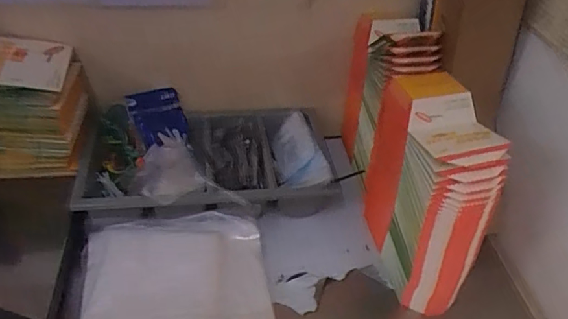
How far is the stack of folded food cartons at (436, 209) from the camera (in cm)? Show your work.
Edges: (451, 76), (402, 305)
Actual size ≈ 39.3 cm
Size in the image = √((451 - 402)² + (305 - 76)²) = 234 px
Focal length ≈ 500 px
Depth = focal length × actual size / size in the image = 500 × 39.3 / 234 = 84.0 cm
